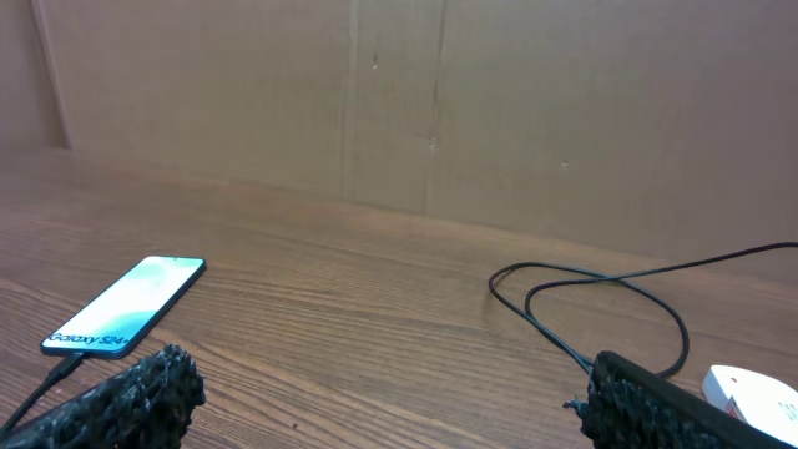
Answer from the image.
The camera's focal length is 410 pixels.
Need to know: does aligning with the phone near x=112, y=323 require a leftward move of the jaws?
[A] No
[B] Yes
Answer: B
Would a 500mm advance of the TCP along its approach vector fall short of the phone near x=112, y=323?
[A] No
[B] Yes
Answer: A
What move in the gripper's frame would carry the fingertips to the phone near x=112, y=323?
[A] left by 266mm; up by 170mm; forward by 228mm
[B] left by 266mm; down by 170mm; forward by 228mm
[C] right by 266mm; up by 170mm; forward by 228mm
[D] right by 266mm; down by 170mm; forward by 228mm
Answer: B
